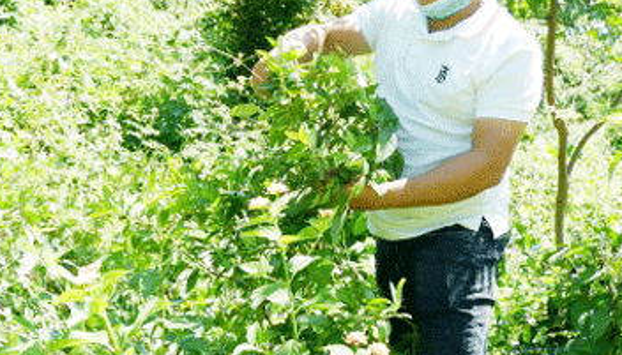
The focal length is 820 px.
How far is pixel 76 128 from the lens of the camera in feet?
14.7

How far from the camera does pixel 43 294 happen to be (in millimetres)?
2089

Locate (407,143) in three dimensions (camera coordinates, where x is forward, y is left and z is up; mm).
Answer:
(2121, -248, 87)

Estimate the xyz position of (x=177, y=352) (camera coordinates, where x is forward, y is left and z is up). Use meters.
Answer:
(1.79, 0.29, -0.37)

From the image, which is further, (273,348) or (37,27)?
(37,27)

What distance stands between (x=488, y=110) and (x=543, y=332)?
0.87 metres

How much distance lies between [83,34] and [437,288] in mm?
4906

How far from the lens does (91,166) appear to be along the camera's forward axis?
149 inches

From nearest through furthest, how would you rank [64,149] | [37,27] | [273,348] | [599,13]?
[273,348] → [599,13] → [64,149] → [37,27]

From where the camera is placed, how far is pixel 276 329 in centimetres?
182

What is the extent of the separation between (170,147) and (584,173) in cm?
360

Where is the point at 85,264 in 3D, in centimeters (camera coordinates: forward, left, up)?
(271, 73, -28)

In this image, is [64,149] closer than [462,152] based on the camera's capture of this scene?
No

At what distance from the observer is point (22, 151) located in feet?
12.7

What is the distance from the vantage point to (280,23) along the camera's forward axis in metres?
6.37

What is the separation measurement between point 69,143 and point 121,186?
112 centimetres

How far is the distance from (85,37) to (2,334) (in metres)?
4.61

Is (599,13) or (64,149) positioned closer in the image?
(599,13)

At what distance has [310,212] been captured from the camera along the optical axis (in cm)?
188

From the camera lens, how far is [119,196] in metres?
2.04

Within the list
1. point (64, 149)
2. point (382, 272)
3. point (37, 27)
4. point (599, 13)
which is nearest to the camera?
point (382, 272)

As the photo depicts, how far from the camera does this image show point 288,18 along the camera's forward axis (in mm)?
6379

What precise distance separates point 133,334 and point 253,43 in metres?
5.10
